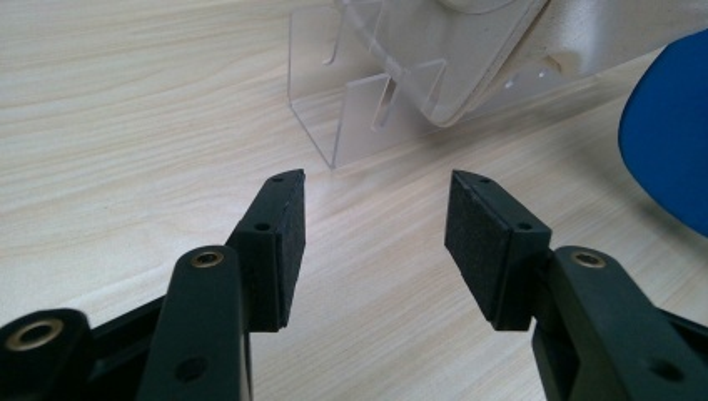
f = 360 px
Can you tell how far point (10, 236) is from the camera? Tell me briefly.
The camera's distance to point (10, 236) comes out to 6.9 inches.
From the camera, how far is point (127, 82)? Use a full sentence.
From where the picture was taken, point (127, 82) is about 9.5 inches away.
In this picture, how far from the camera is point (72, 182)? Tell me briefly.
From the lens, point (72, 182) is about 7.7 inches away.
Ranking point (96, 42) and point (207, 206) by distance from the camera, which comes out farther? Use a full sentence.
Between point (96, 42) and point (207, 206), the greater distance from the camera belongs to point (96, 42).
